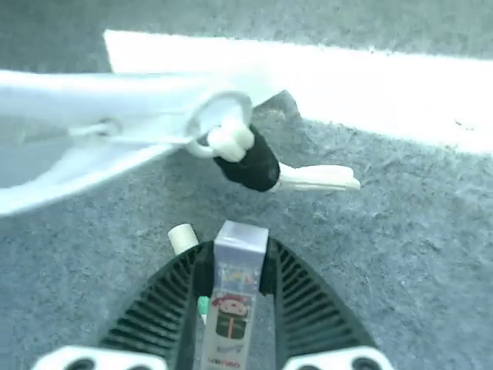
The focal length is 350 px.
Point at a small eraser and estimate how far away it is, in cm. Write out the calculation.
Position in the image: (182, 237)
Opposite edges: (171, 243), (193, 232)
Size in pixels = √((193 - 171)² + (243 - 232)²) = 25 px
Real size ≈ 1.9 cm
Depth = focal length · real size / size in pixels = 350 · 1.9 / 25 = 26.6 cm
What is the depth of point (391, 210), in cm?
23.6
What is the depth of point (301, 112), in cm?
27.2
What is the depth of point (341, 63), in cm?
26.8
